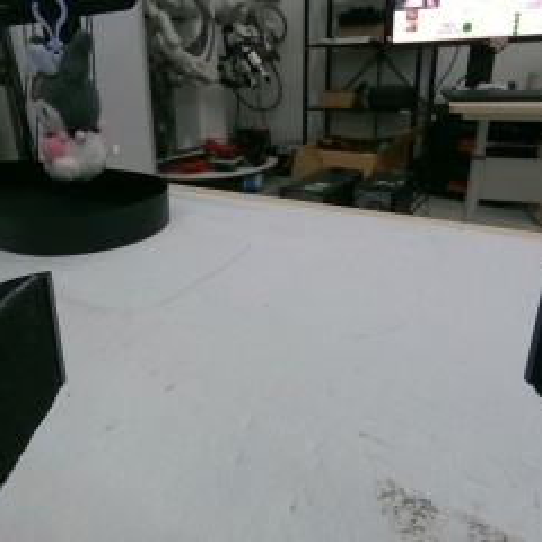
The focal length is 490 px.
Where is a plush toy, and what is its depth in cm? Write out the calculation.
Pixel: (64, 95)
Opposite edges: (57, 52), (77, 179)
Apparent span = √((77 − 57)² + (179 − 52)²) = 129 px
Real span ≈ 11.0 cm
Depth = focal length × real span / apparent span = 490 × 11.0 / 129 = 41.8 cm
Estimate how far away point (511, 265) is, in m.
0.324
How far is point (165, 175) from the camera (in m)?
2.902
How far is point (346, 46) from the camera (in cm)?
288.2
